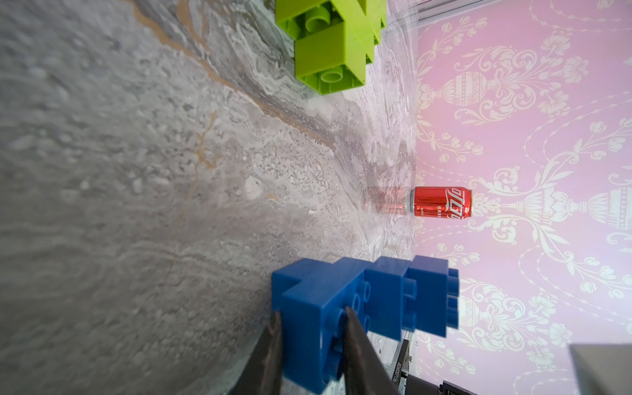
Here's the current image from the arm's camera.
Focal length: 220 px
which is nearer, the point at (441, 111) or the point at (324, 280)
the point at (324, 280)
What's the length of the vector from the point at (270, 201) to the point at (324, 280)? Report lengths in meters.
0.045 m
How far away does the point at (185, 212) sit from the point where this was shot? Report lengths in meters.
0.076 m
